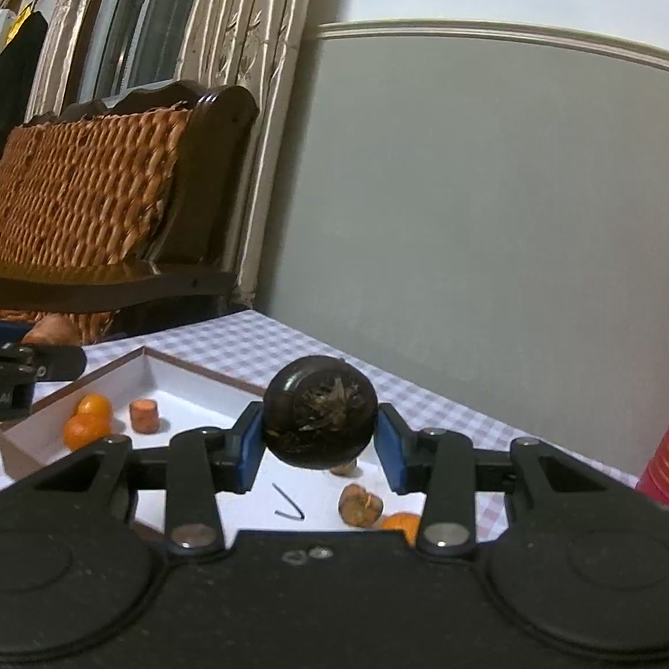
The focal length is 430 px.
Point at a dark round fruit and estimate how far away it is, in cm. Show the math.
Position in the image: (320, 402)
Edges: (317, 468), (322, 355)
Apparent size = sqrt((322 - 317)**2 + (468 - 355)**2) = 113 px
Physical size ~ 3.6 cm
Depth = focal length * physical size / apparent size = 430 * 3.6 / 113 = 13.7 cm
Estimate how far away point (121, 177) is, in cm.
74.3
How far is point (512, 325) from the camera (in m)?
0.560
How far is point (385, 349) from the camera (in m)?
0.686
